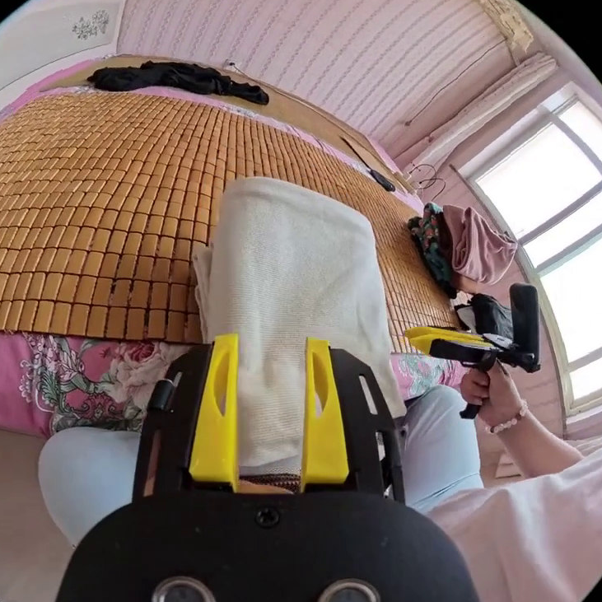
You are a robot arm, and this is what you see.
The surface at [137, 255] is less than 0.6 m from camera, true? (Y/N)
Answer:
Y
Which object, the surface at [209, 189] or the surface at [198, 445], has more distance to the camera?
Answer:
the surface at [209, 189]
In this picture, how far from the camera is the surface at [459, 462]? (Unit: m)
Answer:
0.373 m
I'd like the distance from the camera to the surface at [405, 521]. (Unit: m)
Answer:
0.039 m
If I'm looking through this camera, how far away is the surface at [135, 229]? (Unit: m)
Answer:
0.316 m
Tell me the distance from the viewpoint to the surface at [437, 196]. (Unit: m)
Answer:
2.078 m
